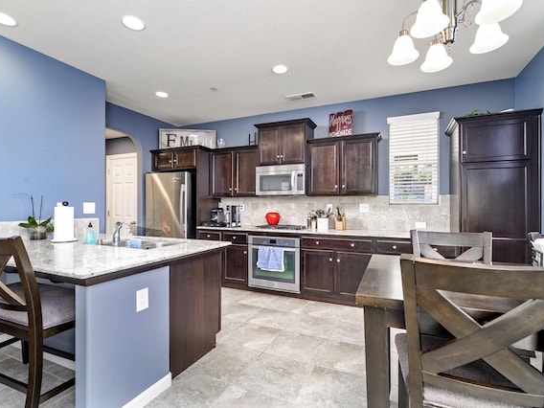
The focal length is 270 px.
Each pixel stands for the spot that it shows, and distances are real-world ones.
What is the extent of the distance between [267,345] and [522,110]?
11.0ft

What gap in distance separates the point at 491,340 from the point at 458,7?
8.09ft

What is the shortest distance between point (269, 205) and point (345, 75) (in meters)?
2.30

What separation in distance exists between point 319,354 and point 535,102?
131 inches

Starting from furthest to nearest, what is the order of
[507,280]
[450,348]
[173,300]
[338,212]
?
[338,212] → [173,300] → [450,348] → [507,280]

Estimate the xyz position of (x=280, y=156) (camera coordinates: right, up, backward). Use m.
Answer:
(0.13, 0.73, -4.12)

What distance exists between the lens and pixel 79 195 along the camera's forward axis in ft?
10.5

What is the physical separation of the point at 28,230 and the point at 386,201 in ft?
13.7

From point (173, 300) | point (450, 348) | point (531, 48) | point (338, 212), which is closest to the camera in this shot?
point (450, 348)

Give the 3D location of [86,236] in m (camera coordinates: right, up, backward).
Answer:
(-1.56, -0.27, -2.32)

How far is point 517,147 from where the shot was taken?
2664 mm

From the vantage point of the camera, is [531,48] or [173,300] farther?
[531,48]

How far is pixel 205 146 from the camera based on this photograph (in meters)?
4.96

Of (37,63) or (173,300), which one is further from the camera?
(37,63)

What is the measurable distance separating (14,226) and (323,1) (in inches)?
133

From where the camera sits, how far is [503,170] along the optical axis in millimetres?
2704

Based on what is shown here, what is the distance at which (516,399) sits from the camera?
2.84 feet

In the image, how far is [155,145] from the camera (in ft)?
16.4

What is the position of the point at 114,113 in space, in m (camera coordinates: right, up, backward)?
(-2.43, 1.40, -4.23)

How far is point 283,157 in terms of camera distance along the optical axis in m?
4.10

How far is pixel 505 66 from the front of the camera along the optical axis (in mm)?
2949

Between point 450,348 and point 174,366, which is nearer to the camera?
point 450,348

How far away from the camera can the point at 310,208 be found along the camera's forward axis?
4290 mm
